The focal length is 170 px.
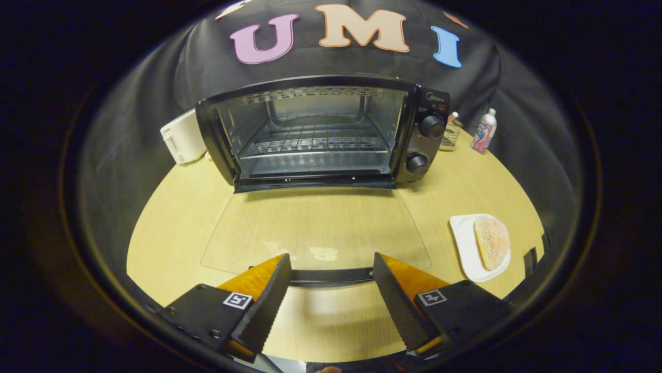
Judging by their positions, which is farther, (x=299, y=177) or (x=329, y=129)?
(x=329, y=129)

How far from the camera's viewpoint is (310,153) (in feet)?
0.866

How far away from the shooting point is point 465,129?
662 millimetres

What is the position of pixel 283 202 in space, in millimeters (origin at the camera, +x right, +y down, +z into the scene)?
(-83, 17, 267)

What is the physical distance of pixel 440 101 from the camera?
0.156 meters

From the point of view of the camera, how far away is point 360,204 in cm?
26.7

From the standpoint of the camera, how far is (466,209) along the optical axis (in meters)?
0.258

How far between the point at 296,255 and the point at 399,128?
0.782 ft

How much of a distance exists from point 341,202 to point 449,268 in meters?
0.207

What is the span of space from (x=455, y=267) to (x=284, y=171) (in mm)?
325

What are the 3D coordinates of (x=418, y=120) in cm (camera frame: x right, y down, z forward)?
(11.0, -10.8, 18.4)

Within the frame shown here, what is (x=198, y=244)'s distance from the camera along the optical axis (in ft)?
0.638

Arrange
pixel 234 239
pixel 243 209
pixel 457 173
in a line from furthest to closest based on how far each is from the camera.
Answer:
pixel 457 173, pixel 243 209, pixel 234 239

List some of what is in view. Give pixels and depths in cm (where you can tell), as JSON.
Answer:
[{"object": "wooden table", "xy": [170, 233]}, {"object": "small wire basket", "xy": [451, 135]}, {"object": "white plate", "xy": [465, 248], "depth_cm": 18.7}, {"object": "black toaster oven", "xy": [331, 134]}, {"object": "pink-labelled bottle", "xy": [483, 132]}, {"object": "white appliance", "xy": [181, 137]}]

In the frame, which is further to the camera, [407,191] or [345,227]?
[407,191]

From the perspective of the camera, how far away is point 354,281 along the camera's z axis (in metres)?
0.156

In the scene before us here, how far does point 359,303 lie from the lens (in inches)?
6.04

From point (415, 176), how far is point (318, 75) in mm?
230
